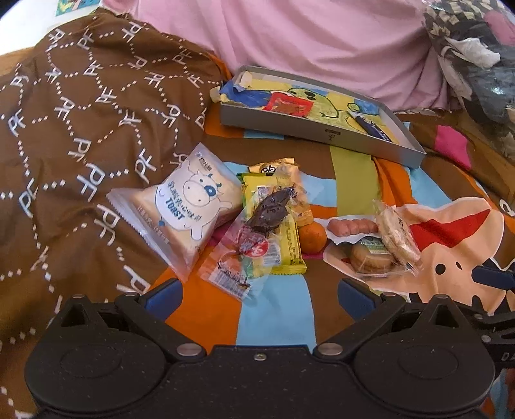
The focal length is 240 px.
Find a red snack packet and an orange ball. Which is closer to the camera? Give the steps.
Red snack packet: at (281, 103), depth ≈ 39.7 cm
Orange ball: at (312, 234), depth ≈ 24.6 cm
Compare the depths: 24.6 < 39.7
Closer to the camera: orange ball
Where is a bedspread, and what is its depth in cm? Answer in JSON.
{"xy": [106, 106], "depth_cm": 23.7}
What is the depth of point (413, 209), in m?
0.304
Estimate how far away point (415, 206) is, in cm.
30.6
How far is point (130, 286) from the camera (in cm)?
14.7
